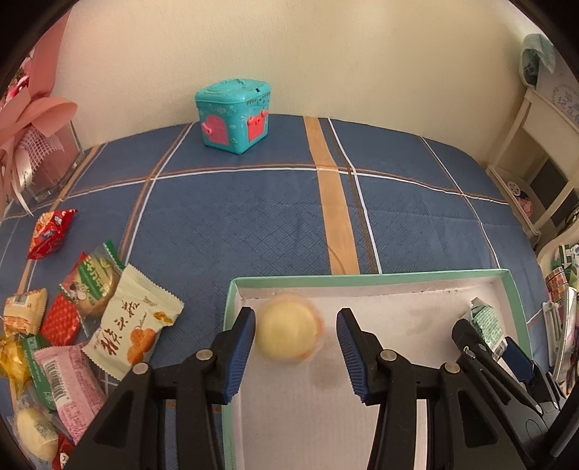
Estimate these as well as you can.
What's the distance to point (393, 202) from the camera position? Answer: Around 23.5 centimetres.
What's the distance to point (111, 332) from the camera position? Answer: Around 11.9 centimetres.
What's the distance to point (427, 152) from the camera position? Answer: Around 32.9 centimetres.
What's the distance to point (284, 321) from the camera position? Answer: Around 12.0 centimetres.
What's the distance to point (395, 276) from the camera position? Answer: Around 15.5 centimetres.
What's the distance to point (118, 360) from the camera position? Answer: Around 11.0 centimetres.
